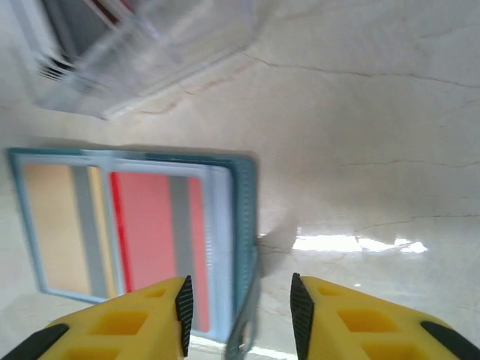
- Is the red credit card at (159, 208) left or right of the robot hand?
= left
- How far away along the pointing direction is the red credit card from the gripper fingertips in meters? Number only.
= 0.06
